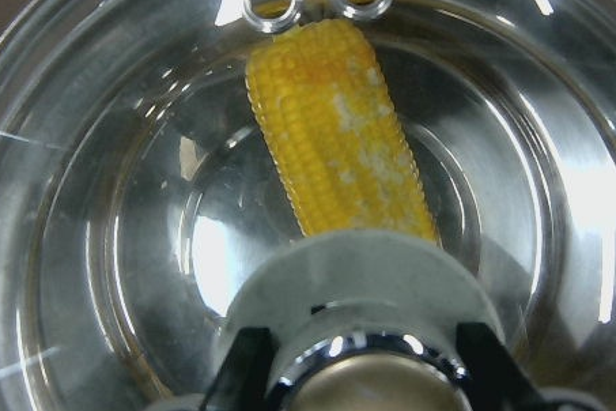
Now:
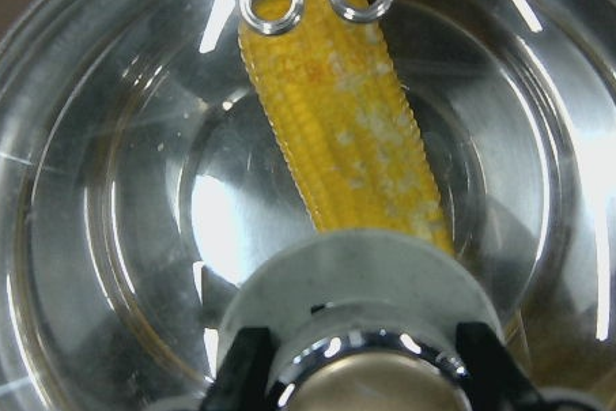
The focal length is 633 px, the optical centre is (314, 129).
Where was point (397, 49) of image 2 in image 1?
[397, 93]
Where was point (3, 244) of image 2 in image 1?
[14, 279]
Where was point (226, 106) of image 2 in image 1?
[230, 144]
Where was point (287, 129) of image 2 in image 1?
[293, 169]
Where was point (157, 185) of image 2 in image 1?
[159, 224]
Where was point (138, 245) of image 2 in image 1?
[139, 282]
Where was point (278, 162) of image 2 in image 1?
[278, 201]
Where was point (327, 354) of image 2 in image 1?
moved
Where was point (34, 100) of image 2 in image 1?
[52, 137]
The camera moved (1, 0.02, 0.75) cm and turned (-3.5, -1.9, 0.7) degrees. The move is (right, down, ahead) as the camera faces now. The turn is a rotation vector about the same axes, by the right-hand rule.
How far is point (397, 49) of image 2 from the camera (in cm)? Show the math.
Same point in image 1: (397, 93)
Lens distortion: small
With the camera's turn undone = (397, 93) rotated by (3.5, 1.9, -0.7) degrees = (418, 53)
Shift in x = 418 - 397 = 21 px
Pixels from centre = 418 - 314 = 104 px
Depth = (focal length · move right - pixels from centre · move ahead) / shift = (633 · 1 - 104 · 0.75) / 21 = (633 - 78) / 21 = 555 / 21 = 26.4 cm
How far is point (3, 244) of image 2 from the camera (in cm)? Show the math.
Same point in image 1: (14, 279)
Lens distortion: small
With the camera's turn undone = (14, 279) rotated by (3.5, 1.9, -0.7) degrees = (44, 240)
Shift in x = 44 - 3 = 41 px
Pixels from centre = 44 - 314 = -270 px
Depth = (focal length · move right - pixels from centre · move ahead) / shift = (633 · 1 - (-270) · 0.75) / 41 = (633 - (-202.5)) / 41 = 835.5 / 41 = 20.4 cm
